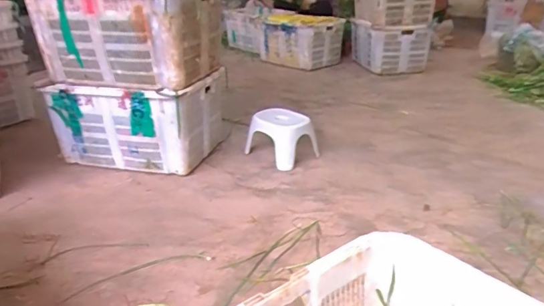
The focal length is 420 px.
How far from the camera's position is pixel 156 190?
1578mm

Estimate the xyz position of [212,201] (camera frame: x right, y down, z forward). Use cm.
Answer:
(-21.1, 17.3, 149.8)

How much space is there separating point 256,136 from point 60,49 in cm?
83.0

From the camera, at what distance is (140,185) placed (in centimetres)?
159.6

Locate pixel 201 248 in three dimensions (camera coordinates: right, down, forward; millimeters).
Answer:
(-210, 283, 1249)

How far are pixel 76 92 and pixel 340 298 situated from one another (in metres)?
1.244

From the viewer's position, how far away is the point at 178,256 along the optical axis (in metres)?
1.204

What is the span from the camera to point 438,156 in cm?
184.2

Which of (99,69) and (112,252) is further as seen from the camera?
(99,69)

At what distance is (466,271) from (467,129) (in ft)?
5.480

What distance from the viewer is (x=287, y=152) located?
5.820ft

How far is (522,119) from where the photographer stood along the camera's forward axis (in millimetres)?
2133

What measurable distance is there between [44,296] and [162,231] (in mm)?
368

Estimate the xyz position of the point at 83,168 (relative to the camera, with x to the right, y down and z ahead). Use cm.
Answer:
(-74.2, 5.9, 165.7)

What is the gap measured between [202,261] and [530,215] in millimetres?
1066

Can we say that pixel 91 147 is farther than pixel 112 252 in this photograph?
Yes

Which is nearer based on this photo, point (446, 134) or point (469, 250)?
point (469, 250)

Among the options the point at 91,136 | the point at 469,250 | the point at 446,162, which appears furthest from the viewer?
the point at 446,162

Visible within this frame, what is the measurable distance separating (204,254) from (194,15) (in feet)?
2.756

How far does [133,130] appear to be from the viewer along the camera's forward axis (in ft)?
5.150

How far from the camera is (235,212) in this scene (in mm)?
1435

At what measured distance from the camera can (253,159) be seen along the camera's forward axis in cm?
183.6

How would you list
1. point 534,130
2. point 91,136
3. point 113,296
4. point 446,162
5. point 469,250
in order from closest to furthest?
point 113,296 < point 469,250 < point 91,136 < point 446,162 < point 534,130
